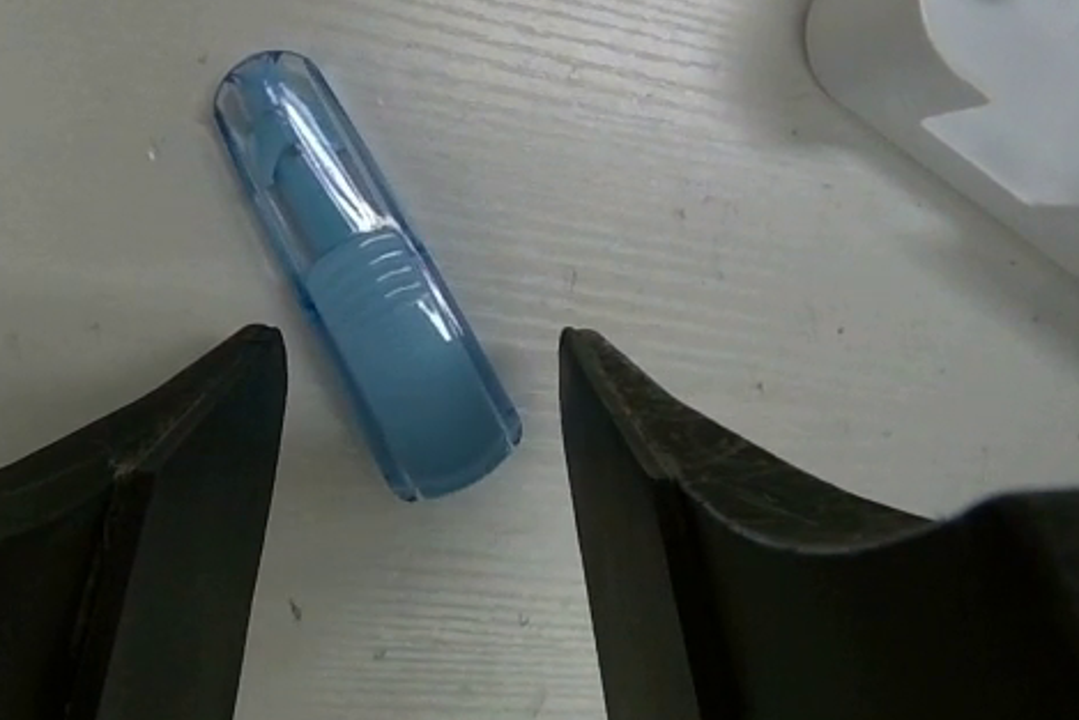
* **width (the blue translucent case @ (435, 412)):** 0.023 m
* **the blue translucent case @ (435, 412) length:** 0.084 m
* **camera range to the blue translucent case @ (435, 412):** 0.157 m
